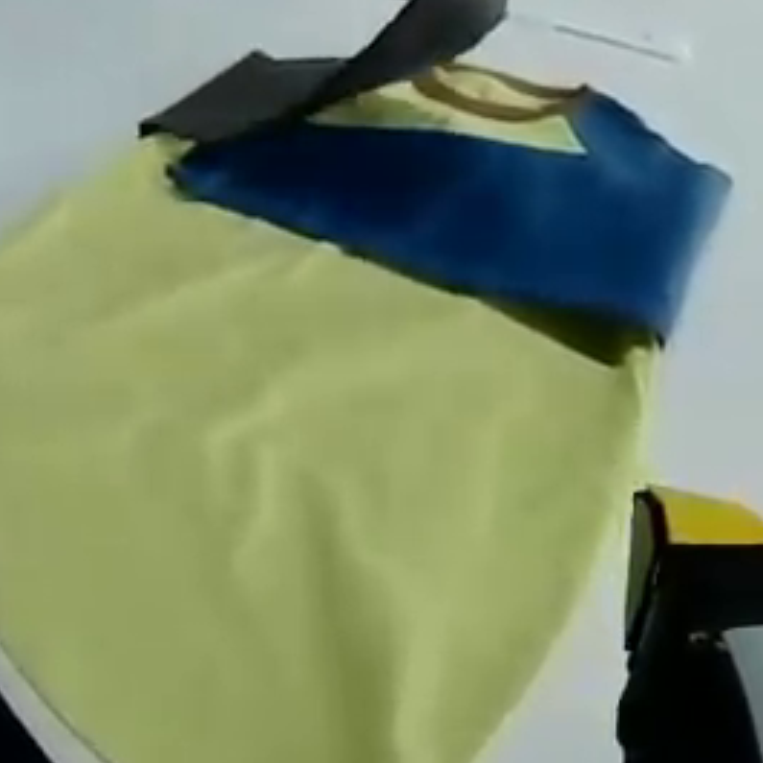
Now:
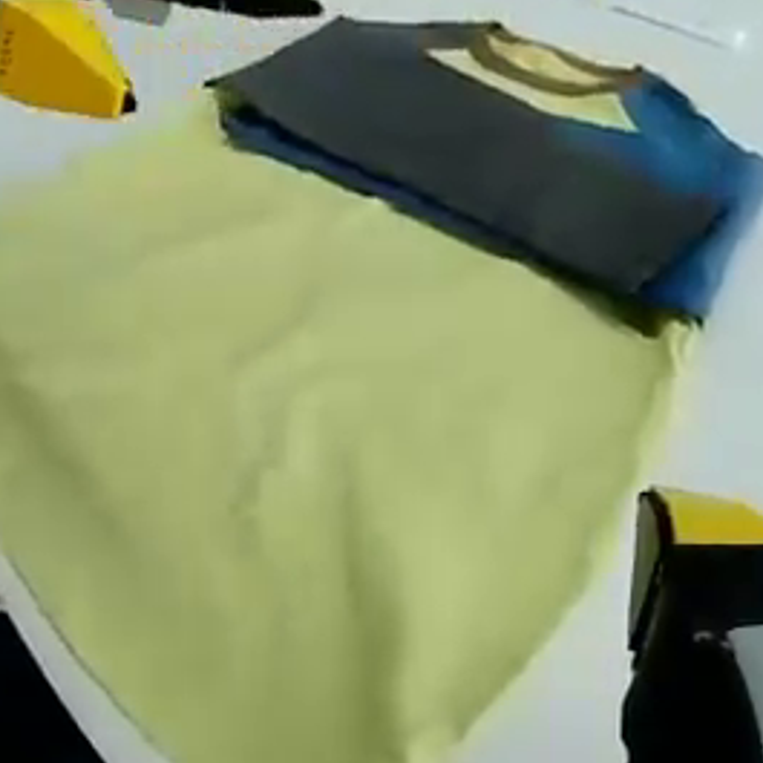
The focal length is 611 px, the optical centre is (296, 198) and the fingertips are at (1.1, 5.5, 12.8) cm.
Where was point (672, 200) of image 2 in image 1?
[626, 220]
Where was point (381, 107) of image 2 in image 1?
[325, 148]
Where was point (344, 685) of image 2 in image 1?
[335, 730]
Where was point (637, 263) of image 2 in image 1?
[596, 288]
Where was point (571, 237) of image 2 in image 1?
[527, 267]
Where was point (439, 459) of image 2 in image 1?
[413, 498]
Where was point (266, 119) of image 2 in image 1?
[214, 166]
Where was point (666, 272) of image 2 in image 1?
[626, 295]
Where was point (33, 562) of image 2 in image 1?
[10, 628]
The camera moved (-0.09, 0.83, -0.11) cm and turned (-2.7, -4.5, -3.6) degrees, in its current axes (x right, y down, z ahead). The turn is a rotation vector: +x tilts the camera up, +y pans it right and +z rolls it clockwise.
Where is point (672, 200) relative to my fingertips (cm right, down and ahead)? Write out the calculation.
Same point in image 1: (626, 220)
Lens distortion: too large to triangulate
Estimated depth ≈ 26.1 cm
Right of the camera ≈ 18.6 cm
Down from the camera ≈ 0.1 cm
Offset = (right, down, depth) - fingertips = (18.6, 0.1, 26.1) - (1.1, 5.5, 12.8) = (17.5, -5.4, 13.3) cm
Would closing now pinch that exact spot? no
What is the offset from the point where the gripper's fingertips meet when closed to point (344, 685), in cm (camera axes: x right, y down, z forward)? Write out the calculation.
Same point in image 1: (335, 730)
Lens distortion: too large to triangulate
Estimated depth ≈ 13.5 cm
Right of the camera ≈ 1.4 cm
Down from the camera ≈ 14.1 cm
Offset = (right, down, depth) - fingertips = (1.4, 14.1, 13.5) - (1.1, 5.5, 12.8) = (0.3, 8.6, 0.7) cm
Would closing now pinch that exact spot? no
